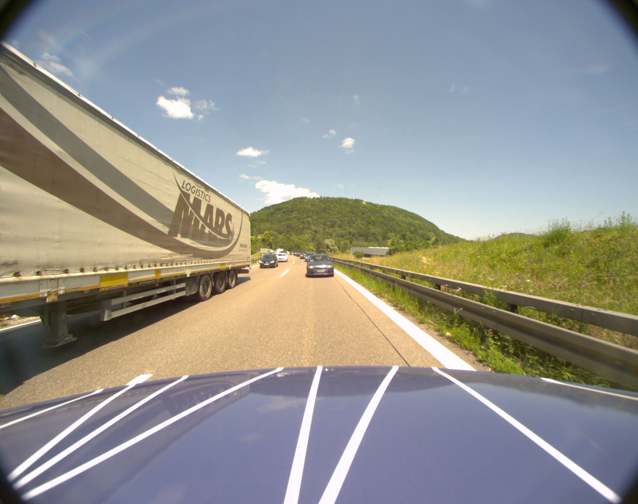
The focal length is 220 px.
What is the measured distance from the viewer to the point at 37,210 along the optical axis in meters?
2.89

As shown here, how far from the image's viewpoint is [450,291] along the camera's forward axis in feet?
14.8

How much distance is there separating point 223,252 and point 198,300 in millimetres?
2354

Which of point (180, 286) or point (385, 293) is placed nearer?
point (180, 286)

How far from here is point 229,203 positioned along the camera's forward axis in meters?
9.87

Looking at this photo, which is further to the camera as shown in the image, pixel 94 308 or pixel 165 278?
pixel 165 278

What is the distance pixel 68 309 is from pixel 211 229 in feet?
16.4

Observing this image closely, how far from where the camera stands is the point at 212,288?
8101mm

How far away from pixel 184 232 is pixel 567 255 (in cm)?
1242

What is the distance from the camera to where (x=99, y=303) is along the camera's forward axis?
375cm

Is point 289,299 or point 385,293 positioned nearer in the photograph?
point 385,293

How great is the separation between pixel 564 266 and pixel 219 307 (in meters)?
10.9

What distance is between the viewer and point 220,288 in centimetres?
897

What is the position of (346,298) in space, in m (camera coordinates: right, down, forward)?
(0.93, 1.55, 7.92)

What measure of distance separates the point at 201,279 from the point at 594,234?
13711mm

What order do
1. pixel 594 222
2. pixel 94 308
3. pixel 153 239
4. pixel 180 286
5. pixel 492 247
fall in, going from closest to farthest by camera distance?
pixel 94 308
pixel 153 239
pixel 180 286
pixel 594 222
pixel 492 247

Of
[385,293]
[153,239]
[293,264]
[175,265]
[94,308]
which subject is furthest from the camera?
[293,264]

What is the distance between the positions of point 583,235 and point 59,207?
14525 mm

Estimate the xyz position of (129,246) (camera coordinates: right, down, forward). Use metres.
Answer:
(-3.70, -0.16, 4.35)

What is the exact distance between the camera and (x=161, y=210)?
5.30 metres

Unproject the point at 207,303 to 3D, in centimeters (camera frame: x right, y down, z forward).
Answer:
(-389, 167, 770)

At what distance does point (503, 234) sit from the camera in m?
11.3

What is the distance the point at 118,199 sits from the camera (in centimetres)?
412
